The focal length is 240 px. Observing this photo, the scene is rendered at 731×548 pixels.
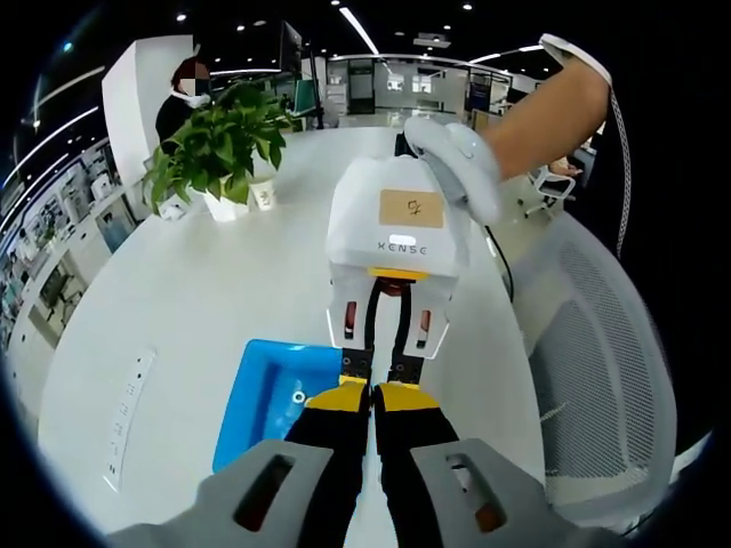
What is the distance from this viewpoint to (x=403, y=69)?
150.74 inches

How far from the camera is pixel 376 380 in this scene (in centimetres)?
26.3

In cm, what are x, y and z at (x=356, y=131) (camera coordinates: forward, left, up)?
(128.0, 7.9, 87.1)

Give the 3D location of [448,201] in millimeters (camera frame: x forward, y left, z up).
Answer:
(101, -35, 33)

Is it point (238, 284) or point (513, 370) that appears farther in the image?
point (238, 284)

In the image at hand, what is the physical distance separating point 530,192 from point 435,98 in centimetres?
348.7

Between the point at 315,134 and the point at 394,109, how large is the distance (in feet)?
14.597

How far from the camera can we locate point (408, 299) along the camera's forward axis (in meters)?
0.159

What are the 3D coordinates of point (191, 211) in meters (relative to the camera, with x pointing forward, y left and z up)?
(0.620, 0.593, 0.211)

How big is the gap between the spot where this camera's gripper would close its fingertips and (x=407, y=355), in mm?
49

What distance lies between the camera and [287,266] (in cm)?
40.9

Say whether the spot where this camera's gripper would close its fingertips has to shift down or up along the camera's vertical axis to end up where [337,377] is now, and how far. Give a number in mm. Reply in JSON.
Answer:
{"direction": "down", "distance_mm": 61}

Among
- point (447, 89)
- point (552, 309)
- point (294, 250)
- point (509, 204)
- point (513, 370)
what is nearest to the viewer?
point (513, 370)

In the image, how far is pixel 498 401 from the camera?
0.757 ft

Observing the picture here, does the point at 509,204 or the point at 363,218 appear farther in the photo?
the point at 509,204

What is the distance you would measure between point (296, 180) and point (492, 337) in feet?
2.273

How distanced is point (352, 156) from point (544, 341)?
882mm

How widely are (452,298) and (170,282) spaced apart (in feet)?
1.812

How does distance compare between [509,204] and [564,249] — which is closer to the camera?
[564,249]

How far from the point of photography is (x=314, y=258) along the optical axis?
0.423m

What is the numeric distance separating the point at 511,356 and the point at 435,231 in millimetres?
275

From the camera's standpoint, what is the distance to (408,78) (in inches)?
156.10

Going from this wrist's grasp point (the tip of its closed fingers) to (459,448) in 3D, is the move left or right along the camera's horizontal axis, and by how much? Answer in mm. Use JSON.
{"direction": "right", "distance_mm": 22}

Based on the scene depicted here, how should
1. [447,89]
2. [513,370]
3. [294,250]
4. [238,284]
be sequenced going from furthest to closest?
[447,89] > [294,250] > [238,284] > [513,370]

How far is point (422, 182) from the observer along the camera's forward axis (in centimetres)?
9.4

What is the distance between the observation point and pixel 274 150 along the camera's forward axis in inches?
19.34

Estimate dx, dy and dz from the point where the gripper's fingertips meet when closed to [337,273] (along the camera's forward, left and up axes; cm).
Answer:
(4.3, 2.5, 6.0)
